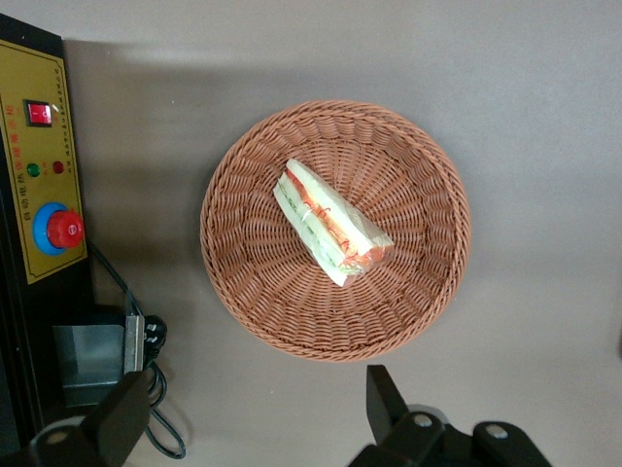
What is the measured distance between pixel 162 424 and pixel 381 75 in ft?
1.834

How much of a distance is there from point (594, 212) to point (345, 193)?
0.972 ft

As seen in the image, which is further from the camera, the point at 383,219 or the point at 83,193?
the point at 83,193

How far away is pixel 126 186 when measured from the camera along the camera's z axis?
464 millimetres

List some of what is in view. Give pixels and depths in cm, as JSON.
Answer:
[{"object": "yellow control box", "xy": [39, 165], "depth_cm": 37.9}, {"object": "sandwich", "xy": [330, 224], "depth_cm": 35.8}, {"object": "basket", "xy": [244, 282], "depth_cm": 45.9}]

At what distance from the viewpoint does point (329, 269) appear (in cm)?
35.6

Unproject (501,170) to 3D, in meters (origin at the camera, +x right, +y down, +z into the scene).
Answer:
(0.219, -0.079, 0.436)

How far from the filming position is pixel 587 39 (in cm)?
39.8

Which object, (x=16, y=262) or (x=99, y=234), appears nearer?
(x=16, y=262)

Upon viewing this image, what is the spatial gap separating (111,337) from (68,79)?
304mm

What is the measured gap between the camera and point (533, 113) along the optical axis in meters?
0.419

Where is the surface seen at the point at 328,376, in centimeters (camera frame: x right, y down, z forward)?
(2.1, 18.8, 51.6)

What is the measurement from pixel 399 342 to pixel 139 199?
1.183 ft

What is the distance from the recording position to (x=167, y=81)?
43.1 cm

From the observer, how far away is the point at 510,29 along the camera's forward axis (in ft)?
1.311

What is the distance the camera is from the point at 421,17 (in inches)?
15.79

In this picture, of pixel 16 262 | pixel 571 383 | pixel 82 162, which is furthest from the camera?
pixel 571 383

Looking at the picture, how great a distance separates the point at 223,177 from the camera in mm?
400
